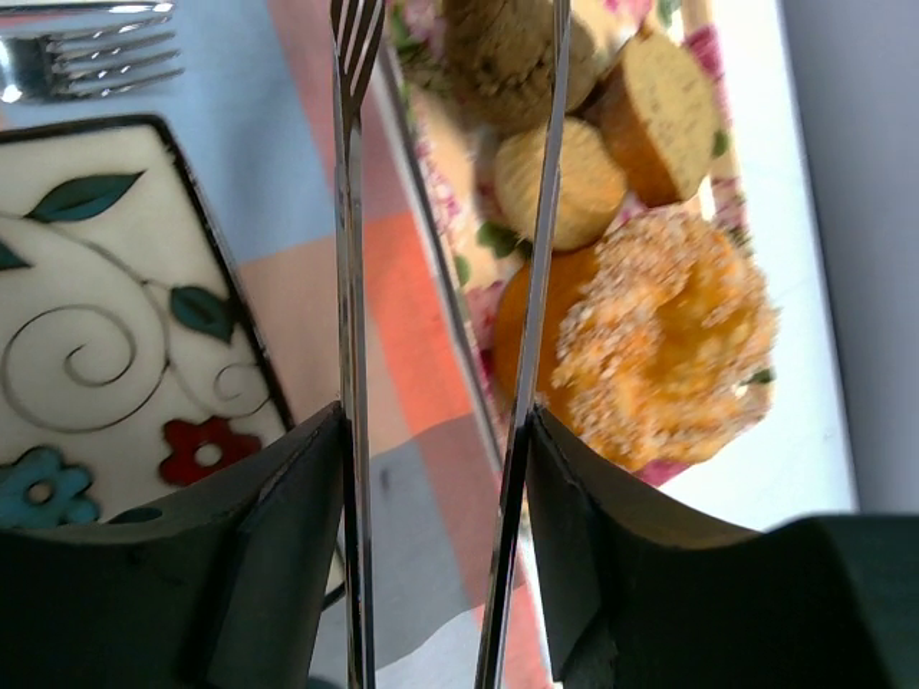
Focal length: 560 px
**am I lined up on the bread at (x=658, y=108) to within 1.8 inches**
no

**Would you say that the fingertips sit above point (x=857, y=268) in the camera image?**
No.

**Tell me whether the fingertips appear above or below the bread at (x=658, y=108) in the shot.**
The fingertips appear below the bread at (x=658, y=108) in the shot.

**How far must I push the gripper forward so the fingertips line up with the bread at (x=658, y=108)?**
18.4 centimeters more.

